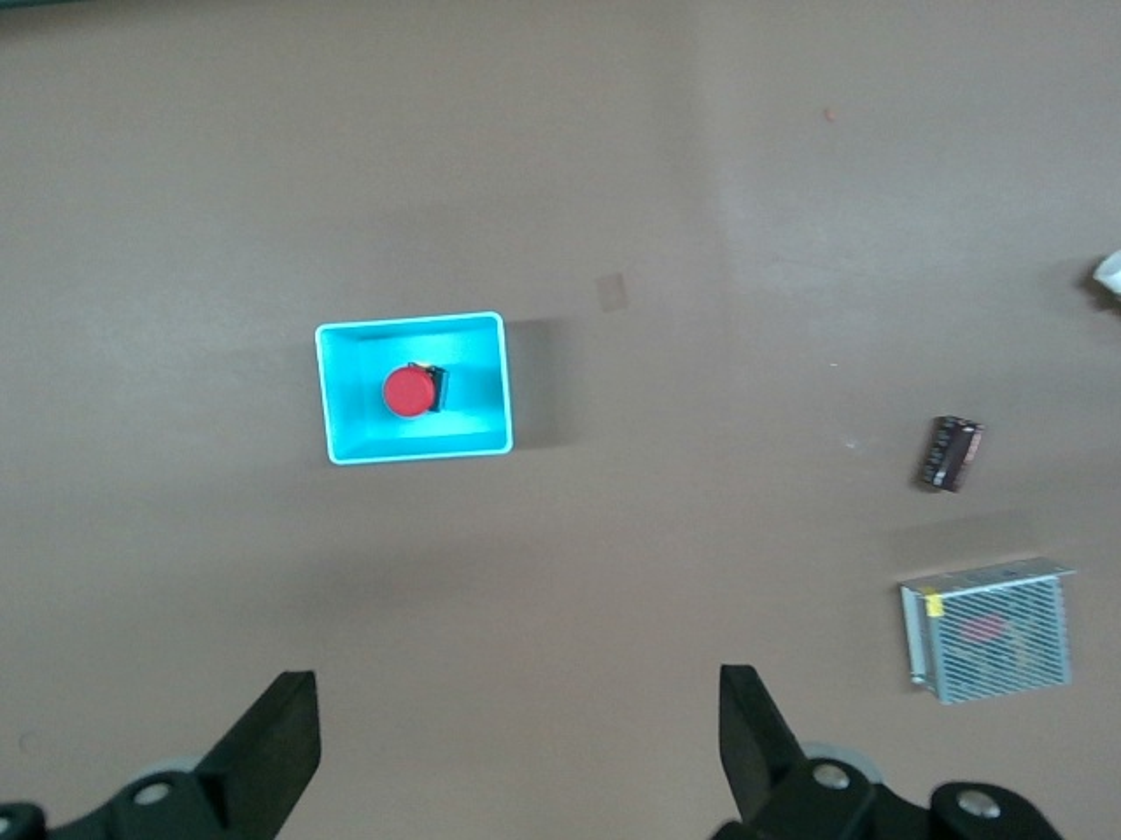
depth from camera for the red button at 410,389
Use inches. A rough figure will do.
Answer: 18in
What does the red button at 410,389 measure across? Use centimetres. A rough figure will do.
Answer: 4cm
